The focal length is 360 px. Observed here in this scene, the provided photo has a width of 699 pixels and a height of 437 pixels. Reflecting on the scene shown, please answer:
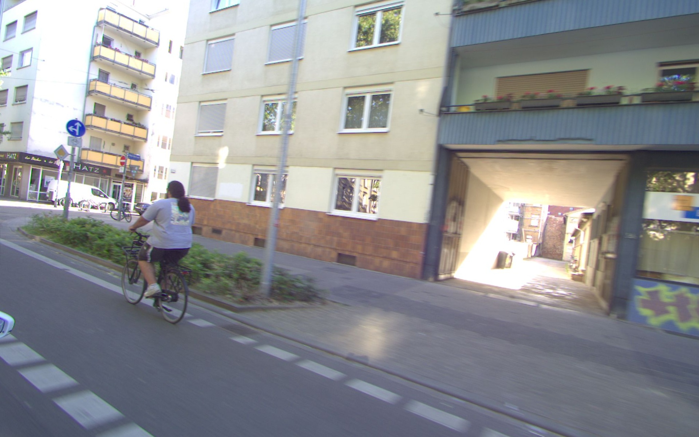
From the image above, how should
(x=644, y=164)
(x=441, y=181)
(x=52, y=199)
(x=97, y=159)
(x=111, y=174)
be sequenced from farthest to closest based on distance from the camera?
(x=111, y=174) > (x=97, y=159) > (x=52, y=199) > (x=441, y=181) > (x=644, y=164)

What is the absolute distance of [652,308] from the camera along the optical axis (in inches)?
316

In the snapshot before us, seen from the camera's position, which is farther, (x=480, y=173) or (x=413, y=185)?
(x=480, y=173)

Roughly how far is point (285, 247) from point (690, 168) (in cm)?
1153

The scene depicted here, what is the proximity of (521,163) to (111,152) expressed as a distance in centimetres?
3366

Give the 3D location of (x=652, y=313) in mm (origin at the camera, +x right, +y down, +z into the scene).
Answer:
(6743, 1825, 8043)

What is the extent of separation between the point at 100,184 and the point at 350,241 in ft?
95.3

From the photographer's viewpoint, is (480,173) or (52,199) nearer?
(480,173)

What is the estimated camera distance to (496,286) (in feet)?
38.9

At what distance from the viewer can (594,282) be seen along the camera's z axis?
1452 cm

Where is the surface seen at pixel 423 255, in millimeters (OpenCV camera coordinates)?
(2130, 761, 10618)

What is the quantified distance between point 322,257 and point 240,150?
5.99 m

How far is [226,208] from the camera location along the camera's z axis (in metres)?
15.2

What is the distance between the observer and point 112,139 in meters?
31.5

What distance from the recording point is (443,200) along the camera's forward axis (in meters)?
10.5

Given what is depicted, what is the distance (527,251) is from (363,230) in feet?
121

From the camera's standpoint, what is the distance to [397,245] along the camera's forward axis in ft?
36.7

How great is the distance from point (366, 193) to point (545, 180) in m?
7.61

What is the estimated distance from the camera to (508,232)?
55.4 m

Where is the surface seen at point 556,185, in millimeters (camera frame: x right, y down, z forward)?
(7812, -1566, 13652)

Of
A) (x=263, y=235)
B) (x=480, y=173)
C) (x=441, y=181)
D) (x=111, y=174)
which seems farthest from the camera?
(x=111, y=174)

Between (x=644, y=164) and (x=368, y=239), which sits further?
(x=368, y=239)

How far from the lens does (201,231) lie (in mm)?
4976
